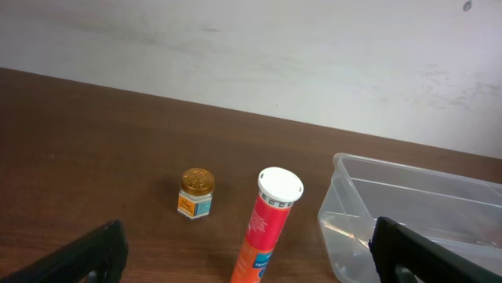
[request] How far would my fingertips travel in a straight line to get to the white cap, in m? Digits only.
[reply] 0.088
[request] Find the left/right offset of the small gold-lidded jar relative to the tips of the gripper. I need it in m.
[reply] left by 0.063
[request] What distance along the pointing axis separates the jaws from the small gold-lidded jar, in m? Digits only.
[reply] 0.180
